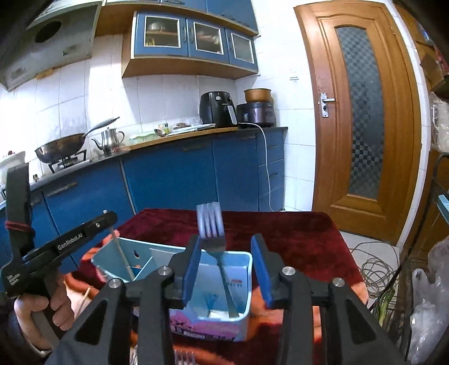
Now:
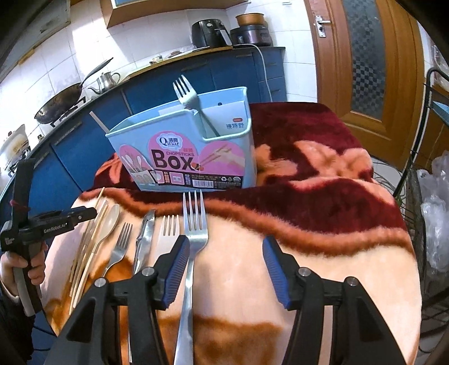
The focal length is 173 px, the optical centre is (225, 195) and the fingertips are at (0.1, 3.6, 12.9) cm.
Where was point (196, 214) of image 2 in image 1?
[187, 363]
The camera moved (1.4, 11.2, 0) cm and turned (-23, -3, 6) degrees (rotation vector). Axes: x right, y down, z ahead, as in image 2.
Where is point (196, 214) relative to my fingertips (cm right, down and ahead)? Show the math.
In image 1: (187, 363)
Lens distortion: too large to triangulate
Depth ≈ 18.3 cm
Right of the camera = (x - centre x) * depth / focal length = (196 - 225) * 18.3 / 173 = -3.1 cm
Down from the camera = (y - centre y) * depth / focal length = (214 - 195) * 18.3 / 173 = 2.0 cm
Offset = (right, down, depth) - fingertips = (-3.1, 2.0, 18.3) - (0.1, 3.6, 12.9) = (-3.2, -1.6, 5.4) cm
Between the fingers? no
